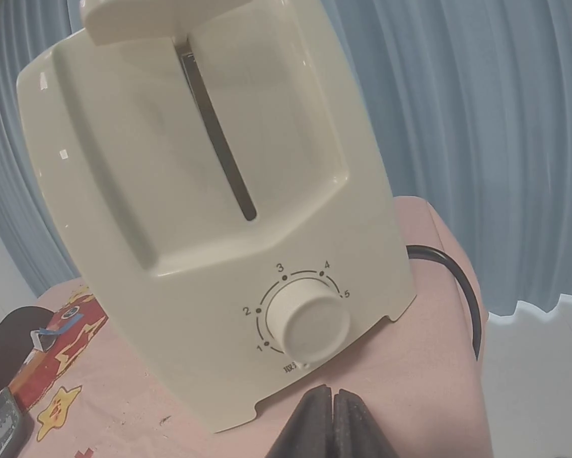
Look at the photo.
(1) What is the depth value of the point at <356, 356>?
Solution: 0.11 m
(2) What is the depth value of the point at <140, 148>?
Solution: 0.07 m
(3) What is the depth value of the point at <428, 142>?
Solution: 0.66 m
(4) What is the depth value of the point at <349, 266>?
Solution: 0.10 m
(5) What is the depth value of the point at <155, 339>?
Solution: 0.08 m
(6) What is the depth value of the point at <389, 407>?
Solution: 0.08 m
